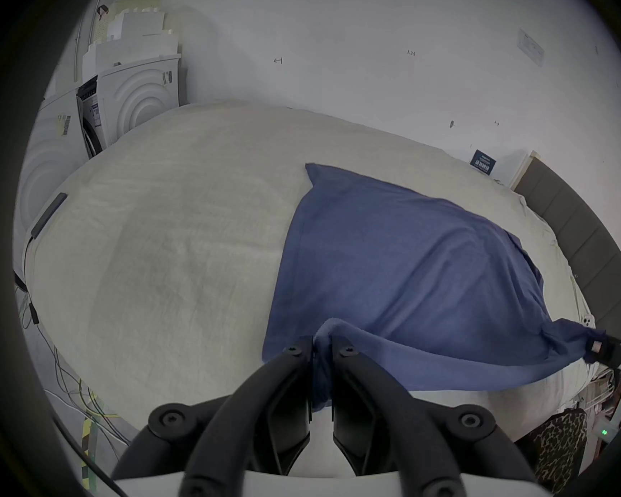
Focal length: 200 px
1. Along the viewing direction, how far away is point column 361, row 426?
About 2.3 inches.
2. More than 20 inches between the camera and point column 380, row 113? True or false?
True.
3. Compared with point column 229, row 234, is point column 302, row 317 farther from the camera? True or false?
False.
4. How far apart are point column 313, row 284 and point column 180, row 219 in real space, point to point?
About 8.7 inches.
5. Any idea how far point column 456, row 208 is from point column 361, row 426?
About 20.4 inches.
6. From this vantage point, how far off is point column 180, row 219?
About 10.6 inches.
7. In this picture, how far from the camera is point column 313, row 284?
About 9.3 inches.
8. how far away is point column 456, row 208 from the camera in this shot
About 16.2 inches.
